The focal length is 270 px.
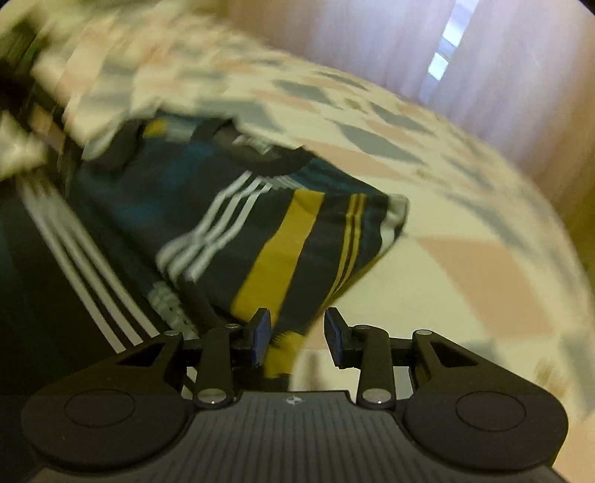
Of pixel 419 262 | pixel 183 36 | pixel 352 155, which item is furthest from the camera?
pixel 183 36

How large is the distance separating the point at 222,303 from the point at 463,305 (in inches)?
8.77

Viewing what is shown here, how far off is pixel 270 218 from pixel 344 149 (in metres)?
0.23

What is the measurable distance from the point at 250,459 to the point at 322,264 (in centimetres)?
17.5

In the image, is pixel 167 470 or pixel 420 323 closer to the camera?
pixel 167 470

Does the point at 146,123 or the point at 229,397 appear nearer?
the point at 229,397

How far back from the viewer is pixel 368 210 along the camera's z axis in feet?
0.84

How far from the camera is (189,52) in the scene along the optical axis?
1.978ft

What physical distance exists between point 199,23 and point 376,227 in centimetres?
98.0

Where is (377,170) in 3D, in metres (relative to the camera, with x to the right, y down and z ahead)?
(0.120, -0.116, 0.376)

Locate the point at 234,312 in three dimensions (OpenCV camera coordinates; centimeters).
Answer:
(-3.7, 3.8, 16.6)

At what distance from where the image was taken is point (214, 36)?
27.70 inches

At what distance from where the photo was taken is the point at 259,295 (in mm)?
179

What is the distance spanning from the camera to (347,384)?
16.8 centimetres

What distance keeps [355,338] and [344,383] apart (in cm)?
9.3

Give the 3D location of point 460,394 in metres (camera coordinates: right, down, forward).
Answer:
(0.040, 0.035, 0.051)

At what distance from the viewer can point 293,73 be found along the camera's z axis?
0.64 meters

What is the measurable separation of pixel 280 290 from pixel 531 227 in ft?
2.04

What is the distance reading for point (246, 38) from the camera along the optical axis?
797mm

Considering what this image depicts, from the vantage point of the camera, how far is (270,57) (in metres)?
0.72

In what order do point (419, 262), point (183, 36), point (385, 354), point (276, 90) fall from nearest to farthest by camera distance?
point (385, 354), point (419, 262), point (276, 90), point (183, 36)

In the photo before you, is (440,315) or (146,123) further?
(146,123)

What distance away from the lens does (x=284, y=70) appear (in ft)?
2.11
